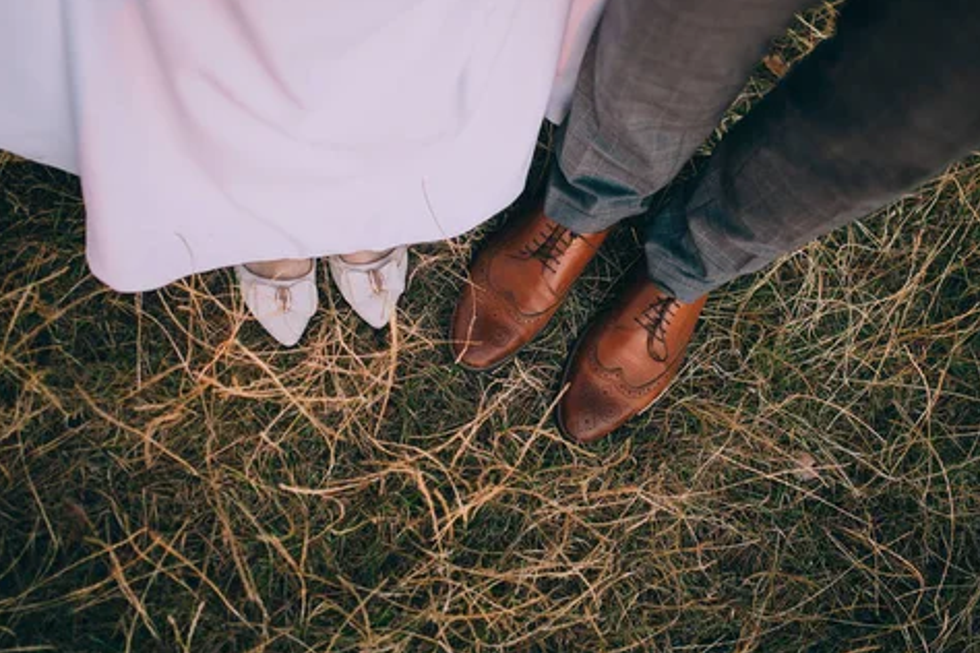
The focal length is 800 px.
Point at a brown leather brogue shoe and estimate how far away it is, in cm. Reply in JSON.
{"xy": [625, 360], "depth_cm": 86.7}
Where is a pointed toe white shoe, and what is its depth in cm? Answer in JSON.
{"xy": [373, 284], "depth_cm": 85.5}
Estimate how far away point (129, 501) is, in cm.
82.6
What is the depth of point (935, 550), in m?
0.927
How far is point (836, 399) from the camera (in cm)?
94.9
